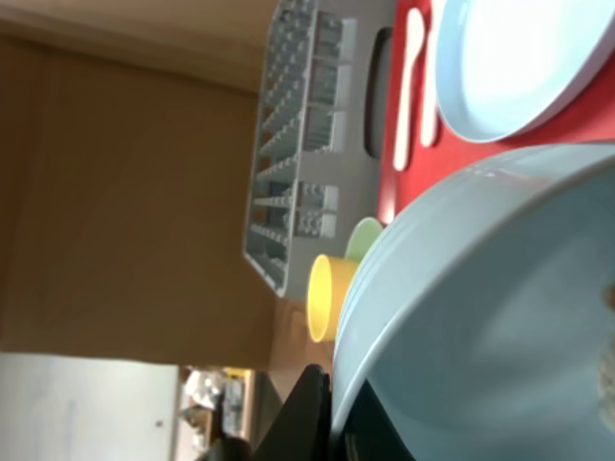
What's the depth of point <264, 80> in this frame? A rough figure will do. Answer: Close to 91 cm.
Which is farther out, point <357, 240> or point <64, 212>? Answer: That would be point <64, 212>.
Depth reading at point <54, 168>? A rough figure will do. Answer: Looks like 102 cm.
